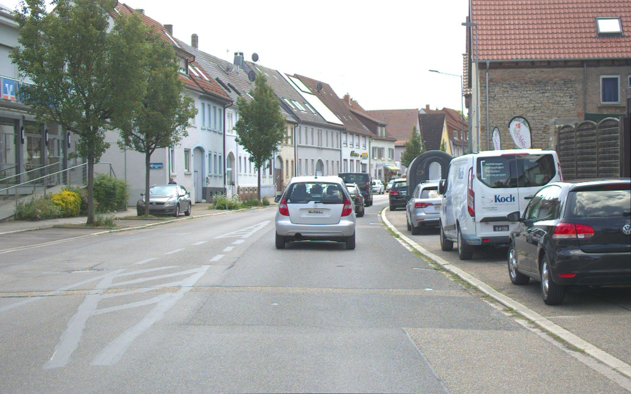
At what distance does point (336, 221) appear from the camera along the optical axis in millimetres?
23761

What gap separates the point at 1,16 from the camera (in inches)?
1709

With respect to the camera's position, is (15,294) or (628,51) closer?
(15,294)

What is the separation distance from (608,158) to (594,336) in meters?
20.0

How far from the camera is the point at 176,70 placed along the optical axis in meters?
45.8

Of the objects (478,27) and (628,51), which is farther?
(628,51)

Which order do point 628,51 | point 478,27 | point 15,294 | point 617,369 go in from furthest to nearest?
point 628,51
point 478,27
point 15,294
point 617,369

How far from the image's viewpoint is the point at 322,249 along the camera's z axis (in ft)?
83.2

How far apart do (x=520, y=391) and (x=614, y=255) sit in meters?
4.89

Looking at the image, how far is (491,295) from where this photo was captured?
1542cm

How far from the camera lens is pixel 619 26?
54643 mm

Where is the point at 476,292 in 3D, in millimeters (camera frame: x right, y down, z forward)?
(2333, 1411, 16148)

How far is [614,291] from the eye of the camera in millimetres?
12741

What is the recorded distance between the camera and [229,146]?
243 feet

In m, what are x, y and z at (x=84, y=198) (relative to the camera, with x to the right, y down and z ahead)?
(-9.20, 0.22, 45.35)

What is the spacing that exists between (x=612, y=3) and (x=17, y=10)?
93.6 feet

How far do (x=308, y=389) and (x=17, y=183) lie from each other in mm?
37733

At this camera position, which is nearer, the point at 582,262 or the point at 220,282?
the point at 582,262

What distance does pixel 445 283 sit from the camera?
1733 cm

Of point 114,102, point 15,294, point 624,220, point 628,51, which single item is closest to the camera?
point 624,220

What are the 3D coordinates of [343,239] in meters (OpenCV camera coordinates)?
(0.63, 0.98, 23.80)

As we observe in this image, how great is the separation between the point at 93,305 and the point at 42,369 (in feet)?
15.8

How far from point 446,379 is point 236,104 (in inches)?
2660
